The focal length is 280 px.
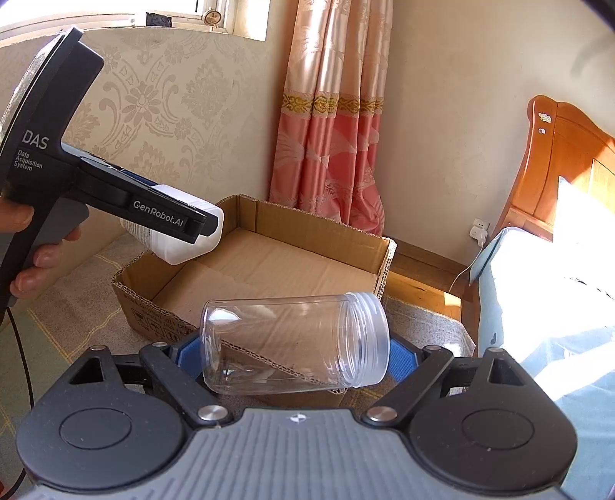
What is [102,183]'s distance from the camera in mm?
122

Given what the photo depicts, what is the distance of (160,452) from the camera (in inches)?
1.60

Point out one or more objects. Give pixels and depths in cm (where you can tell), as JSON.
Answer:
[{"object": "grey checked cloth", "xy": [69, 308], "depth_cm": 29.4}, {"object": "clear plastic jar", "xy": [296, 342]}]

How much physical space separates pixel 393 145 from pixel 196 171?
970 mm

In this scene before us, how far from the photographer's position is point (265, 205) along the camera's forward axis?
0.427 meters

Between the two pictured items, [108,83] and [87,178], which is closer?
[87,178]

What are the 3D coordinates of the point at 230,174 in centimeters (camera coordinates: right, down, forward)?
(-17.7, -23.5, 72.2)

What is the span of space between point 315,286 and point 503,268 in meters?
0.911

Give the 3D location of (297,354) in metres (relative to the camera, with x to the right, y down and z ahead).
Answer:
(0.000, 0.037, 0.112)

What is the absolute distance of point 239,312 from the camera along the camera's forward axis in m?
0.115

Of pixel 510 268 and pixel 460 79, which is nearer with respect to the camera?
pixel 510 268

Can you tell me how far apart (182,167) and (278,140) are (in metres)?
0.390

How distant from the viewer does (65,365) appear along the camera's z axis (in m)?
0.238

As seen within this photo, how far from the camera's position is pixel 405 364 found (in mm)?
107

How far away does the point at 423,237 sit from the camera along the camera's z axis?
1379 mm

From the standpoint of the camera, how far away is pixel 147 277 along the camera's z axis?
11.93 inches

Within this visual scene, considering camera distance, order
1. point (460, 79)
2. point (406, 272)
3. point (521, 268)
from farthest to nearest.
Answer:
point (406, 272) → point (460, 79) → point (521, 268)

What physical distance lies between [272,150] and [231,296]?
26.73 inches
